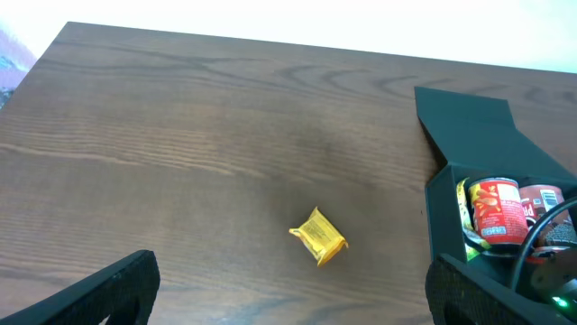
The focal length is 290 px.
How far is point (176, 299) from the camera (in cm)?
40.0
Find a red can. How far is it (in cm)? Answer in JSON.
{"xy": [499, 221], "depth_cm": 41.0}
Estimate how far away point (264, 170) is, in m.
0.506
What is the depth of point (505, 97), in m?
0.625
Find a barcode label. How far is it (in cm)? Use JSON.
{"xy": [547, 193], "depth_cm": 43.3}
